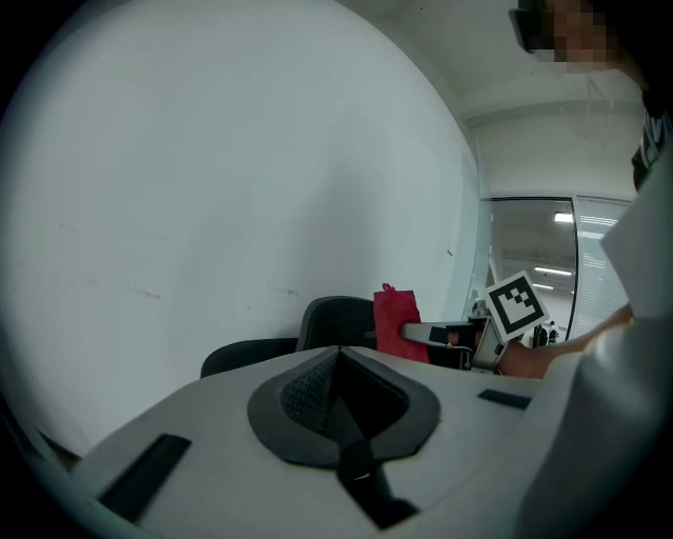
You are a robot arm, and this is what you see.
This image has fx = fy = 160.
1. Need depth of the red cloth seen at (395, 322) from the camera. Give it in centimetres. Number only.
23.9
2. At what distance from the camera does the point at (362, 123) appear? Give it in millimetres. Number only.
373
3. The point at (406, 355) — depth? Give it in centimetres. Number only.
22.2
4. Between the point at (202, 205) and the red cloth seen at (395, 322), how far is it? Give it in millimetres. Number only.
392
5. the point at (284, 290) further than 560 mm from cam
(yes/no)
no
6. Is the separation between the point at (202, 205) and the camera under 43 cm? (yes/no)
yes
